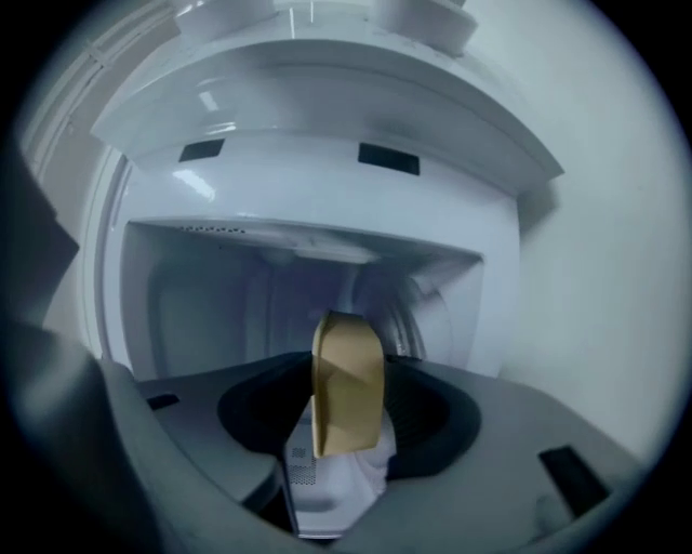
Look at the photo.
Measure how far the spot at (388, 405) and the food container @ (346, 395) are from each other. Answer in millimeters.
approx. 31 millimeters
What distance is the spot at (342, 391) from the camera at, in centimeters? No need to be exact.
approx. 9 centimeters
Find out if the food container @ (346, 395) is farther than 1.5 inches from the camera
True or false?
true
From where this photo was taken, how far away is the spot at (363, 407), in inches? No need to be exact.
approx. 3 inches
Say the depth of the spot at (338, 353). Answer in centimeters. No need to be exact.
approx. 9 centimeters
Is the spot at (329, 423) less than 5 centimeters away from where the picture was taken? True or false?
false
